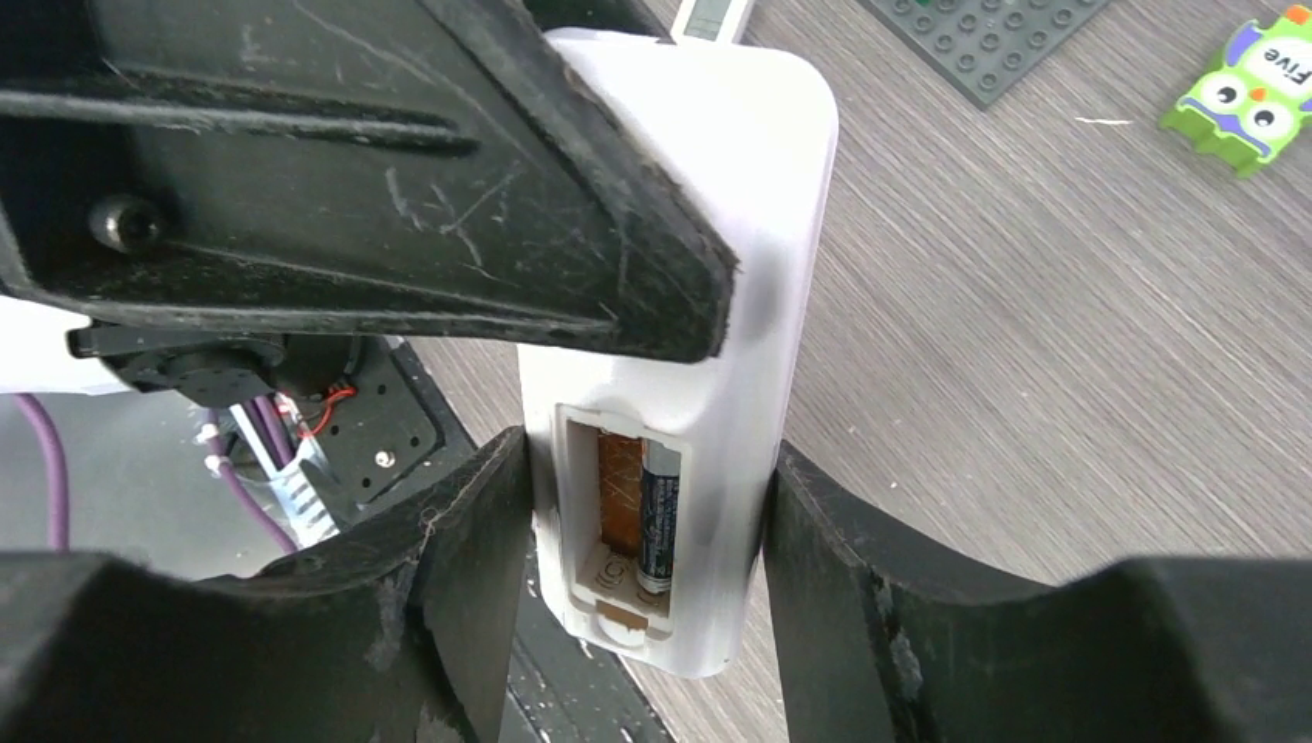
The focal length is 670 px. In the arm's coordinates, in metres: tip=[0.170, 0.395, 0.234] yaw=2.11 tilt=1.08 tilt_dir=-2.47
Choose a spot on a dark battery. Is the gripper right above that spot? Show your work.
Dark battery: pixel (662, 463)
Going straight down, the gripper lands at: (646, 449)
Error right in the picture ≈ 0.012 m
Error up in the picture ≈ -0.005 m
Picture right, in the arm's axes = (cos(yaw), sin(yaw)) = (cos(2.11), sin(2.11)) = (-0.513, 0.858)
Picture up, in the arm's axes = (-sin(yaw), cos(yaw)) = (-0.858, -0.513)
Move = error right * picture right + error up * picture up = 0.012 * (-0.513, 0.858) + (-0.005) * (-0.858, -0.513) = (-0.002, 0.013) m
Goal = tip + move = (0.170, 0.395) + (-0.002, 0.013) = (0.168, 0.408) m
Distance to move = sqrt((-0.002)^2 + 0.013^2) = 0.013 m
Lined up (within 0.02 m)? 0.013 < 0.02, so yes
